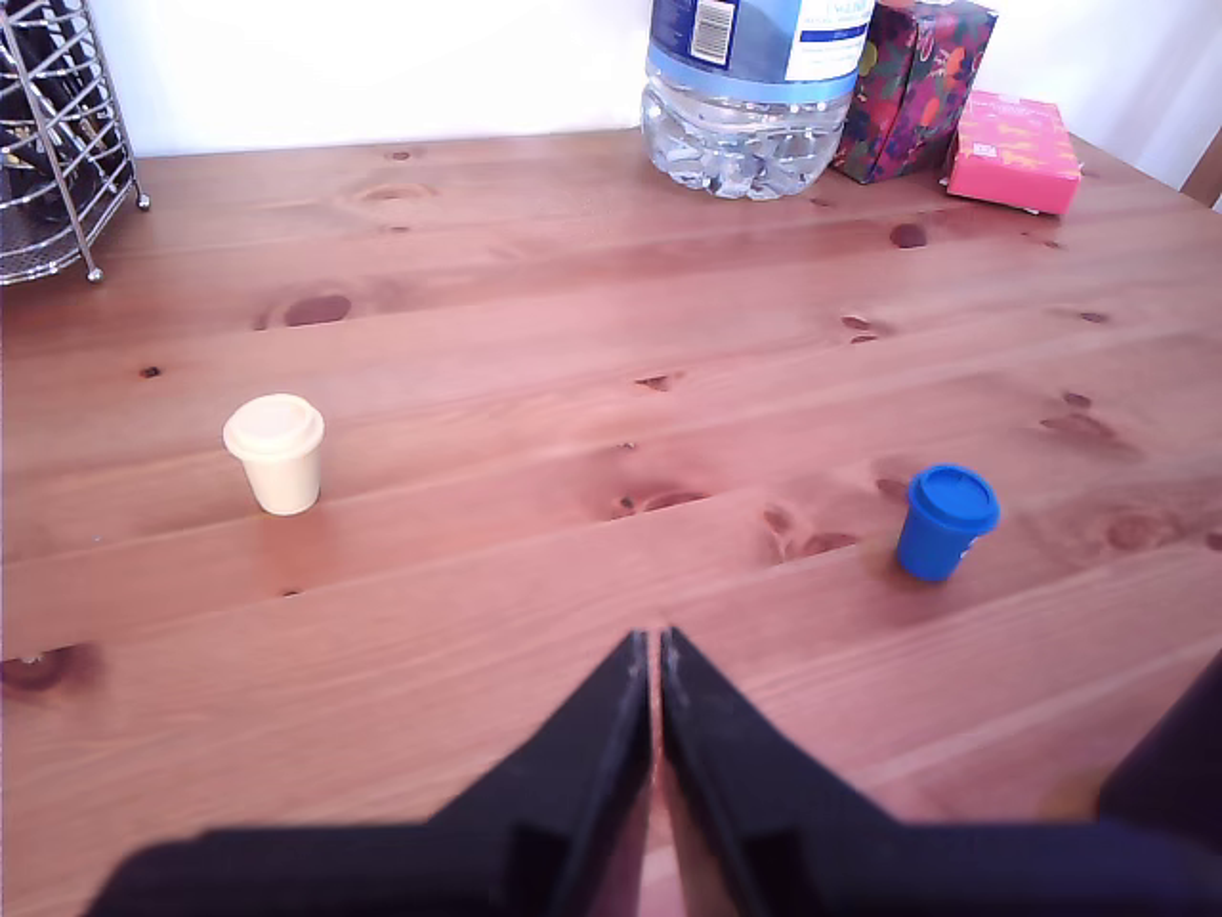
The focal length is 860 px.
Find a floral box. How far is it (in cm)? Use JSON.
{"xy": [915, 79], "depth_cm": 63.6}
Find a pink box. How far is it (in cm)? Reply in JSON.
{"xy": [1012, 151], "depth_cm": 66.2}
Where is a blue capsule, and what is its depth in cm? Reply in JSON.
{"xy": [946, 522], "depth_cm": 34.6}
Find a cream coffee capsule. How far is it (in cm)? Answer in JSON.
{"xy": [277, 453], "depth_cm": 33.6}
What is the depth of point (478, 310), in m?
0.497
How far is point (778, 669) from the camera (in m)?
0.332
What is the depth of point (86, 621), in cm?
31.9
